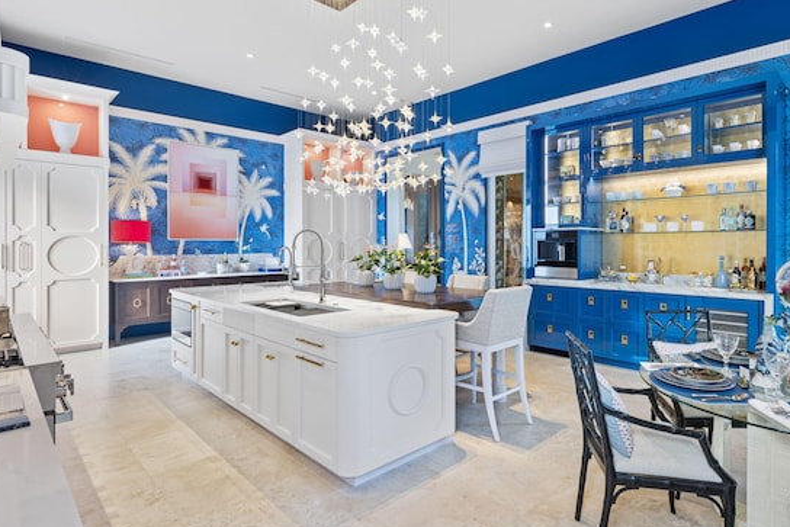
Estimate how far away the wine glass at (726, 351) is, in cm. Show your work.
Edges: (726, 332), (726, 373)
Real span ≈ 19.1 cm
Span in the image = 373 − 332 = 41 px
Focal length ≈ 450 px
Distance from the camera = focal length × real span / span in the image = 450 × 19.1 / 41 = 209.6 cm
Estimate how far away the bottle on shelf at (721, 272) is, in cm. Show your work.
Edges: (722, 254), (721, 288)
Real span ≈ 33.0 cm
Span in the image = √((722 − 721)² + (288 − 254)²) = 34 px
Distance from the camera = focal length × real span / span in the image = 450 × 33.0 / 34 = 436.8 cm
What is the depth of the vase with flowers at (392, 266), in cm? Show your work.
Edges: (392, 248), (392, 290)
Real span ≈ 38.8 cm
Span in the image = 290 − 248 = 42 px
Distance from the camera = focal length × real span / span in the image = 450 × 38.8 / 42 = 415.7 cm
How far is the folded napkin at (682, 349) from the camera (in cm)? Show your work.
Edges: (652, 346), (715, 347)
Real span ≈ 37.5 cm
Span in the image = √((715 − 652)² + (347 − 346)²) = 63 px
Distance from the camera = focal length × real span / span in the image = 450 × 37.5 / 63 = 267.9 cm
